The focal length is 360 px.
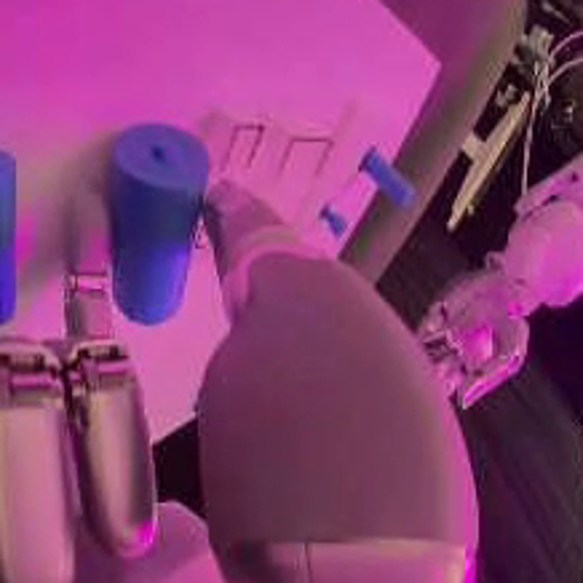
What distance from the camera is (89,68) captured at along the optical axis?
8.7 cm

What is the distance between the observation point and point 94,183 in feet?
0.367

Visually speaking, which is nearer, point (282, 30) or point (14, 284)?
point (14, 284)

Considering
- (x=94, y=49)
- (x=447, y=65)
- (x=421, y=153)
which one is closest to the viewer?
(x=94, y=49)

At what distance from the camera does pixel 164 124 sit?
123 millimetres

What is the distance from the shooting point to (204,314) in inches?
9.67

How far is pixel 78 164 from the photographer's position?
0.336 ft

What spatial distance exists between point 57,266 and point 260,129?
0.097 m

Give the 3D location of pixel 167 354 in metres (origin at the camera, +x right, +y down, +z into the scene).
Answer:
(-0.083, 0.035, 0.236)

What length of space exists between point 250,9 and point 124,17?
0.054 m

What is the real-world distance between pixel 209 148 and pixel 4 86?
0.087 m

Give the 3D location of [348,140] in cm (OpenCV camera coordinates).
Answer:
(4.3, -8.1, 24.8)

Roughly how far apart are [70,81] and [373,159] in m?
0.230

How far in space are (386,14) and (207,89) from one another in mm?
138

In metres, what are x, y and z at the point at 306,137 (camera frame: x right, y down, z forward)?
(0.009, -0.058, 0.172)

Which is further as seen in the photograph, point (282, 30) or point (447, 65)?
point (447, 65)

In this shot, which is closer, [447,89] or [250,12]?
[250,12]

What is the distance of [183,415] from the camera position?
36.7 cm

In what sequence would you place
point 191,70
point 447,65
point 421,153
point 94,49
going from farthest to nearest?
point 421,153
point 447,65
point 191,70
point 94,49

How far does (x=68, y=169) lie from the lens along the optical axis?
100 millimetres

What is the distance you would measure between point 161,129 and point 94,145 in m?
0.024

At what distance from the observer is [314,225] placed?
286 mm

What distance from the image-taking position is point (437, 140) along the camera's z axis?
1.658 ft
